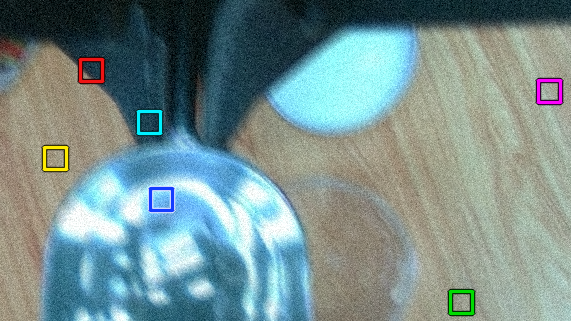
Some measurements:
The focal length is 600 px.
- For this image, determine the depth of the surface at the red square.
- 9.0 centimetres
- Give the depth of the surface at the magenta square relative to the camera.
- 31.9 centimetres
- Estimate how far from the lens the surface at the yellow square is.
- 38.8 centimetres
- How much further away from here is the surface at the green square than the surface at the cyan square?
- 20.5 centimetres
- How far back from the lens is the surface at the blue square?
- 11.3 centimetres
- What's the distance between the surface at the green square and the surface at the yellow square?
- 26.3 centimetres
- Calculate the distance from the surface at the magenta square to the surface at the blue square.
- 25.7 centimetres
